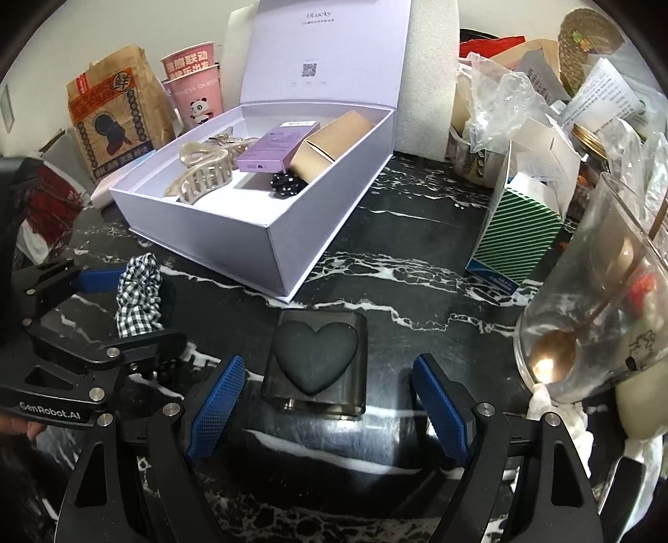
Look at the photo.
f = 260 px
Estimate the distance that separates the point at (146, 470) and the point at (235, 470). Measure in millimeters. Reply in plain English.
Around 61 millimetres, point to point.
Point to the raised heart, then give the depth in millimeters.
(317, 363), 97 millimetres
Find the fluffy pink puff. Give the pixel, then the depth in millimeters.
I can't answer that: there isn't a fluffy pink puff in the photo.
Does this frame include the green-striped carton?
yes
